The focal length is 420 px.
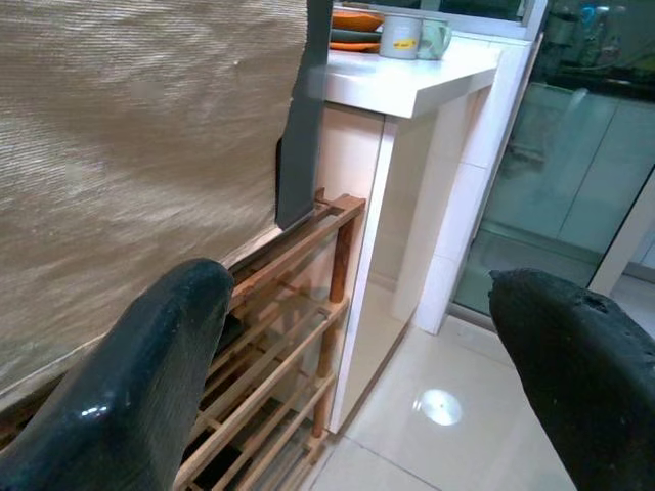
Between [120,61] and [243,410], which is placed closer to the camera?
[120,61]

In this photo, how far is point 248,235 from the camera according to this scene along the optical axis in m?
0.393

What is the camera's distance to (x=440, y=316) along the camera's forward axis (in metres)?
1.182

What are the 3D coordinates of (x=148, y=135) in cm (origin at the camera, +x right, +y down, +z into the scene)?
(-11.1, -6.5, 25.4)

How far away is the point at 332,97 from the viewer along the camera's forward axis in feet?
1.835

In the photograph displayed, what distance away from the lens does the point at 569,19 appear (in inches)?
38.13

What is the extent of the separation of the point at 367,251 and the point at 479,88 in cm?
44.9

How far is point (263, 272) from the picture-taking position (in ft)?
1.421

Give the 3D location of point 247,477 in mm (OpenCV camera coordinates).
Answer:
(-128, 371, 647)

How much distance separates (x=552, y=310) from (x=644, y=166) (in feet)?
3.799

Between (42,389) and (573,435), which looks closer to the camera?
(573,435)

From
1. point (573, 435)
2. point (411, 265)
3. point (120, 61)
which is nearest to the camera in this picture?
point (573, 435)

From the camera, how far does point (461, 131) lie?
2.944 feet

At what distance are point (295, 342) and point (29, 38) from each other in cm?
54.4

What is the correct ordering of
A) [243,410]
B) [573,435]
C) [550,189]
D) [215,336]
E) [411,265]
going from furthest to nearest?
[550,189] → [411,265] → [243,410] → [215,336] → [573,435]

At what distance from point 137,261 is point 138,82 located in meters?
0.115

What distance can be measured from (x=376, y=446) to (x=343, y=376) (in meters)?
0.235

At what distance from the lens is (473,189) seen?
1.013 metres

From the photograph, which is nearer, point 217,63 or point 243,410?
point 217,63

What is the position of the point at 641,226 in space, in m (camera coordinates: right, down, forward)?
(0.755, -0.036, 0.993)

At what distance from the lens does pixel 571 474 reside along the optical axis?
2.97 inches

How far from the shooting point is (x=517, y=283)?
89 mm

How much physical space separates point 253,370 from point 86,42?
439mm
